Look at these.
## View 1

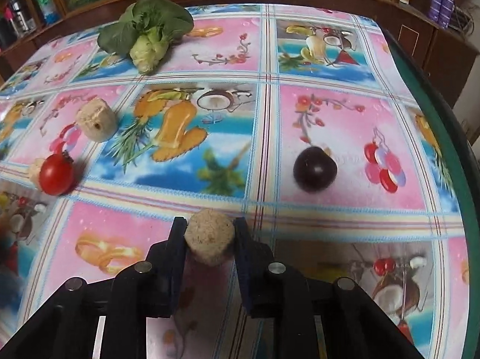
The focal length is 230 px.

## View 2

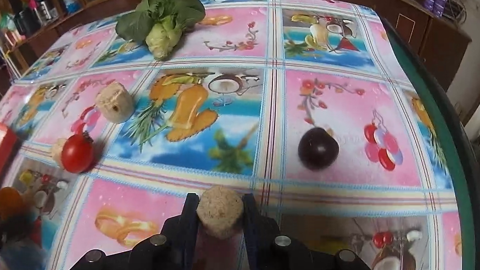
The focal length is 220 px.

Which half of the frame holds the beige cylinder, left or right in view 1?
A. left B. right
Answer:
A. left
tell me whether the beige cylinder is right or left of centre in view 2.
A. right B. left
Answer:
B. left
